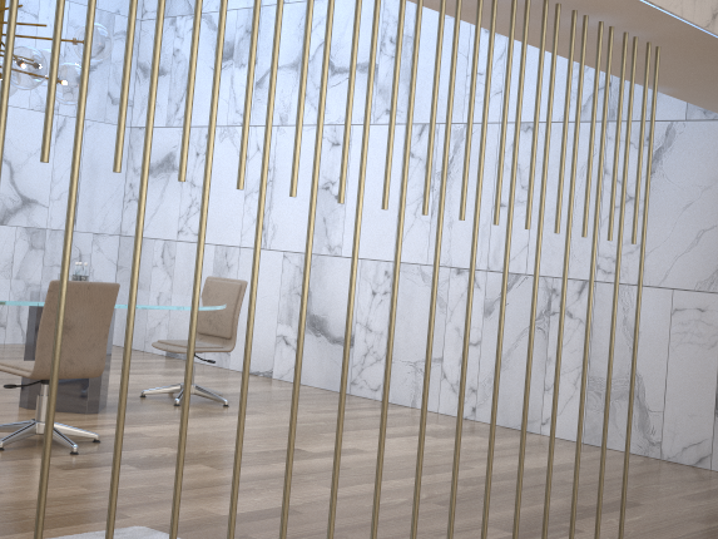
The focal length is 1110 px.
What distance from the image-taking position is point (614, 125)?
8715 millimetres

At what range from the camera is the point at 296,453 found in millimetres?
7153

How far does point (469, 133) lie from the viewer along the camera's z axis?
14.2ft

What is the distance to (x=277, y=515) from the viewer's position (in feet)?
17.9

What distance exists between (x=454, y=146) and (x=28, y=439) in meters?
4.62

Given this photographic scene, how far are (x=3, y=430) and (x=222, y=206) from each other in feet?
17.1

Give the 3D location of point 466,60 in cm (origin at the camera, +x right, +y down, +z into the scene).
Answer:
(94, -181, 963)

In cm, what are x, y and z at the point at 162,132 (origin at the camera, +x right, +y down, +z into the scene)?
(-219, -153, 1223)

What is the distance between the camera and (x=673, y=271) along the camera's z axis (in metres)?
8.37

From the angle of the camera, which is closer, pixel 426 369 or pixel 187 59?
pixel 426 369

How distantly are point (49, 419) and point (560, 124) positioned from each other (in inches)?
264

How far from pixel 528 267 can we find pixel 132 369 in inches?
155

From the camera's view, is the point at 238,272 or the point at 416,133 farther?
the point at 238,272

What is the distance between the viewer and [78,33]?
296 inches

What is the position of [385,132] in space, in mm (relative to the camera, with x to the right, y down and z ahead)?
(241, -1261, 10177)

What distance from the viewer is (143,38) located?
1255 cm

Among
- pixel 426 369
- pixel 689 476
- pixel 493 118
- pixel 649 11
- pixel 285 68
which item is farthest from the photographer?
pixel 285 68

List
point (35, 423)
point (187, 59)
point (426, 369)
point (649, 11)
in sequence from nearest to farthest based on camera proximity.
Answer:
point (426, 369) < point (649, 11) < point (35, 423) < point (187, 59)

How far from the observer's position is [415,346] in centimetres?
986

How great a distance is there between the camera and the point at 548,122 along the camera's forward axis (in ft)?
15.7

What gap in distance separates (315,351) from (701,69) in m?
5.26

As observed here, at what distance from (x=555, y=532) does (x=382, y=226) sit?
15.7 feet

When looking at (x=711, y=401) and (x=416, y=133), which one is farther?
(x=416, y=133)
